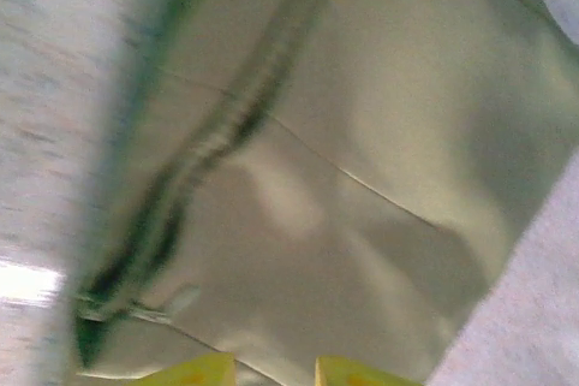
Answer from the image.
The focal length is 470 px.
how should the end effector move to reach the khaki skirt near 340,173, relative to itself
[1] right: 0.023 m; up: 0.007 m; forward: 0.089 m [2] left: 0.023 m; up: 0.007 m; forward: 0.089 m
1
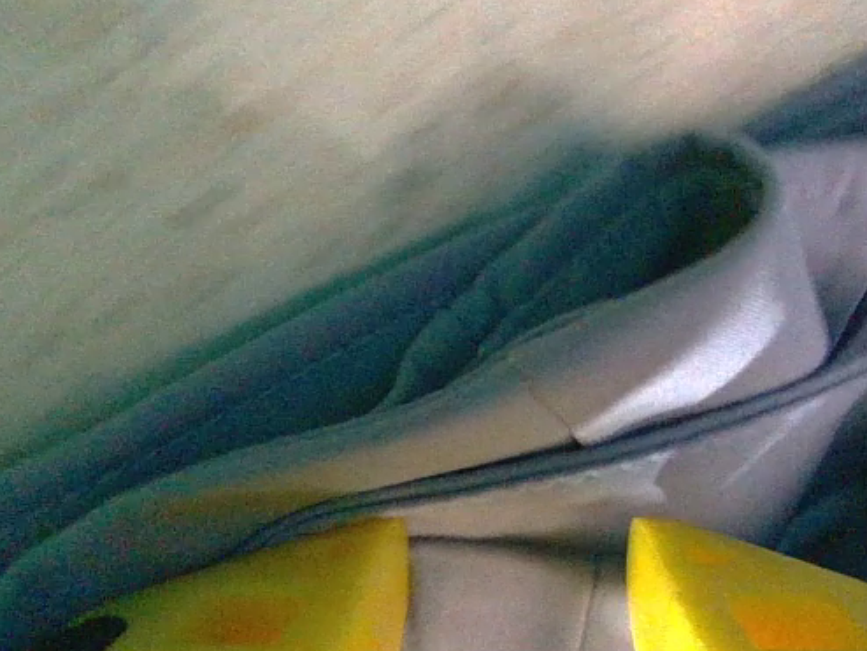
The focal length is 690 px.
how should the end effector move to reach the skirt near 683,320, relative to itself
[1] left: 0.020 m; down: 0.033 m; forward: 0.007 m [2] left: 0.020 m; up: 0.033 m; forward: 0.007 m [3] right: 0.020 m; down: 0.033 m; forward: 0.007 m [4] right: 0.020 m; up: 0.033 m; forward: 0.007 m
4
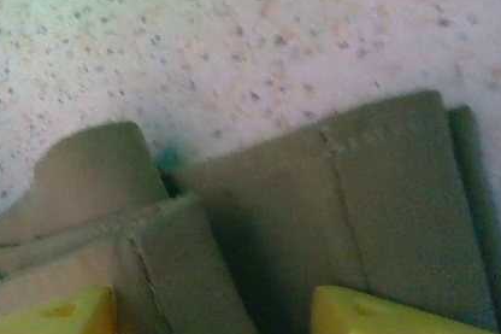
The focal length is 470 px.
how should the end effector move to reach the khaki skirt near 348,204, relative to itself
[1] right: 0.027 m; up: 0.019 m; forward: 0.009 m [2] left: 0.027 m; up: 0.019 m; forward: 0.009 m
1
